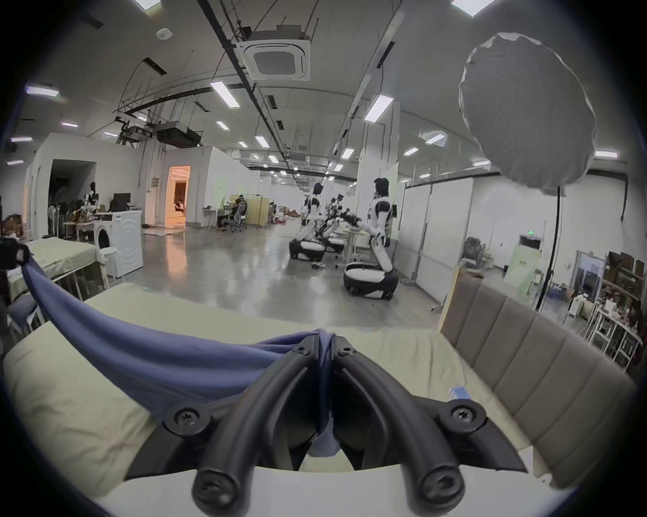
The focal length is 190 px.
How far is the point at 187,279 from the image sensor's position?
6.953 ft

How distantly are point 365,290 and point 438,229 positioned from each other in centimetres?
149.5

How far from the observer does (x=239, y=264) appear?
10.176 ft

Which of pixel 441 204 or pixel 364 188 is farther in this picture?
pixel 364 188

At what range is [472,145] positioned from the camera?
540.3 centimetres

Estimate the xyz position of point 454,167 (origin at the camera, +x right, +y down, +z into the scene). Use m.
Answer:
(6.302, -4.410, 7.122)

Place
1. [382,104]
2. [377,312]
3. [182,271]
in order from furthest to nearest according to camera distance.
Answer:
[382,104] → [182,271] → [377,312]

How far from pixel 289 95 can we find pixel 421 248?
6605 mm

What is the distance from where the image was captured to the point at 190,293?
1.81 meters

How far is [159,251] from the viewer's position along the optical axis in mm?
2951

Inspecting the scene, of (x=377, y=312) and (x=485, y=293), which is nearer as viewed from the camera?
(x=485, y=293)

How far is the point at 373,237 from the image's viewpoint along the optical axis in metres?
2.37

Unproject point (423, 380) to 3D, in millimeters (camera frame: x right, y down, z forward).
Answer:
(360, 438, 538)

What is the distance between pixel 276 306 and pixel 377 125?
6167mm

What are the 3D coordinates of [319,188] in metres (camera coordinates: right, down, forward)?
(-0.082, -1.420, 3.692)

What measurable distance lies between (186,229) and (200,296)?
206.84 inches

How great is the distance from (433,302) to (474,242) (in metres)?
3.12

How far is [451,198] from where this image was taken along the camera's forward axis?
2.24m

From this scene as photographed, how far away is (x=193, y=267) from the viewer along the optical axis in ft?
8.50

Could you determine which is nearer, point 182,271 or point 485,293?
point 485,293

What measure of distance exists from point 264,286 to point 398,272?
266.9cm

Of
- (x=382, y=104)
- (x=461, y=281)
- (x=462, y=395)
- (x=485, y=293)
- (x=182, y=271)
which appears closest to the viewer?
(x=462, y=395)

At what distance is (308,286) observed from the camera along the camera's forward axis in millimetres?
2570
